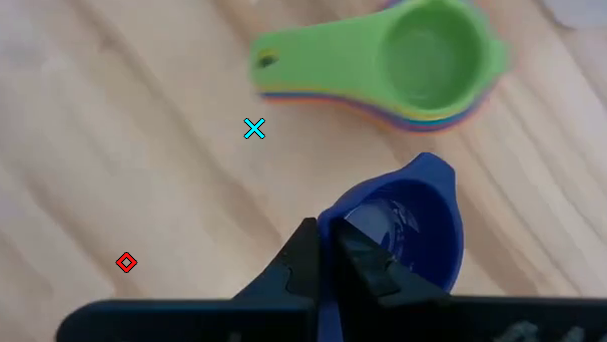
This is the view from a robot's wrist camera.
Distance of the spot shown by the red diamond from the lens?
26.2 cm

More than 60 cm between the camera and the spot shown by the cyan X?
nope

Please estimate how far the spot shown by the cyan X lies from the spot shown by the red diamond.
15.3 cm

